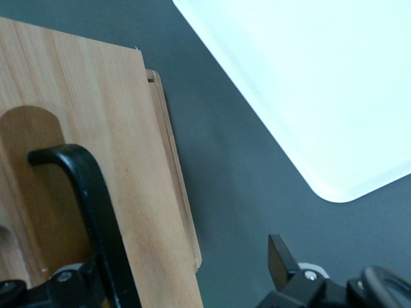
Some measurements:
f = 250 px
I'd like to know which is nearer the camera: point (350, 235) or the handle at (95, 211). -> The handle at (95, 211) sits closer.
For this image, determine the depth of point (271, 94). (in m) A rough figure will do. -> I'd say 0.32 metres.
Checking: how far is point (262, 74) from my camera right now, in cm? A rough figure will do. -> 32 centimetres.
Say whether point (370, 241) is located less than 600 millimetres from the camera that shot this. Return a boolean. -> True
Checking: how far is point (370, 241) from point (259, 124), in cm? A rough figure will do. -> About 21 centimetres.
